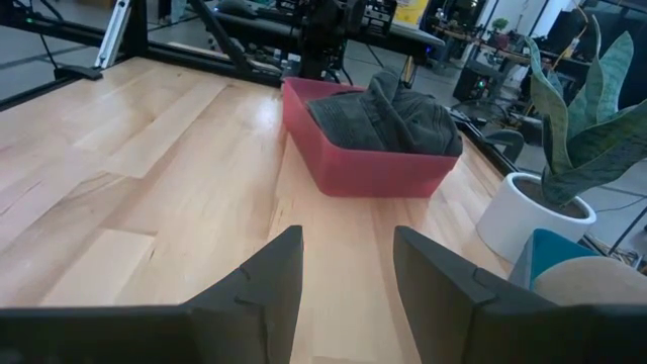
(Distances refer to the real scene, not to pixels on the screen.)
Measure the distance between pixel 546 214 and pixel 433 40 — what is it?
822 mm

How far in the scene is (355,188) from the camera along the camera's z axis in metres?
0.396

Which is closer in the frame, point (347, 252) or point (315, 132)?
point (347, 252)

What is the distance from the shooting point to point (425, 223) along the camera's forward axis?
1.286ft

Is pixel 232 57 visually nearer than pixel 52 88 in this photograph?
No

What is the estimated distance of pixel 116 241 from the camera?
10.44 inches

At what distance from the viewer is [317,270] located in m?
0.290

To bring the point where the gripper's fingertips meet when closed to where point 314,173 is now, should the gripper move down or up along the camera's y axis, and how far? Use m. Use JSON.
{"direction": "up", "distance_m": 0.031}

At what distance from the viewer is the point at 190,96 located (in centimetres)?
55.6

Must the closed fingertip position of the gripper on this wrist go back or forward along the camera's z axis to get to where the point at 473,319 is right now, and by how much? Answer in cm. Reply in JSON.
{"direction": "back", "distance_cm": 4.8}

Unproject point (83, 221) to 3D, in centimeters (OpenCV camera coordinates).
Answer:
(-20.1, 3.3, 27.4)

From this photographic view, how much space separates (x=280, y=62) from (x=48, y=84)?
1.599 ft

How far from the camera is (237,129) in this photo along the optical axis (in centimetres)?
49.0

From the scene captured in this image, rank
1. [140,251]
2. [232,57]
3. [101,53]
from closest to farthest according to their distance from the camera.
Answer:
1. [140,251]
2. [101,53]
3. [232,57]

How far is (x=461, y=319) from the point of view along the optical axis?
65mm

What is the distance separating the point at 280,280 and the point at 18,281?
0.827ft

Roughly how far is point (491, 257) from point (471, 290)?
1.156 feet

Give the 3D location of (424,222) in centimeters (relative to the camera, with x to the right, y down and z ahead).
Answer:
(12.6, 4.8, 39.3)

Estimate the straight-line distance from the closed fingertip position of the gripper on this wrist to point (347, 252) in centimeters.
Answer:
21.6

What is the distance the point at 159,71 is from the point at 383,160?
49.5cm

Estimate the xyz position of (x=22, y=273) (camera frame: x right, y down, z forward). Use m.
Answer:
(-0.206, 0.063, 0.223)

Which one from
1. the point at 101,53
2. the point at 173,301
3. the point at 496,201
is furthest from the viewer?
the point at 101,53

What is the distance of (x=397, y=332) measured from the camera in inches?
10.14

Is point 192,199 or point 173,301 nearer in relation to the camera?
point 173,301

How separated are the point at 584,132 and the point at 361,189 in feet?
0.745

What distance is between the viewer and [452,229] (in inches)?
15.64

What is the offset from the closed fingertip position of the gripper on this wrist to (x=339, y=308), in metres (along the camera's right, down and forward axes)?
(0.005, 0.083, 0.153)
